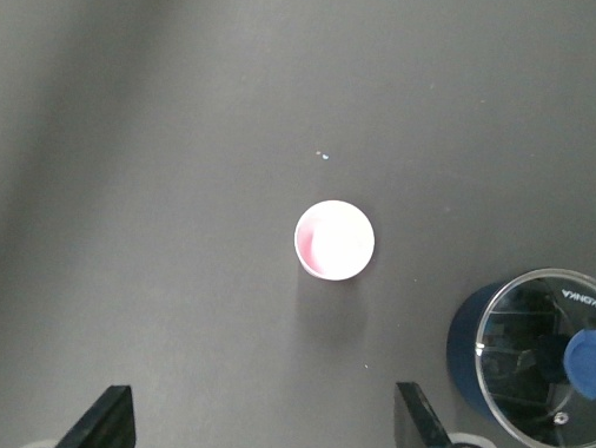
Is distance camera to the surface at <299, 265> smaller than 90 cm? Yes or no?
Yes.
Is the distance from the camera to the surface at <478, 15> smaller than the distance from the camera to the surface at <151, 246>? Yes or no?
No.
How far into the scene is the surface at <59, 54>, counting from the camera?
Approx. 54.2 cm.
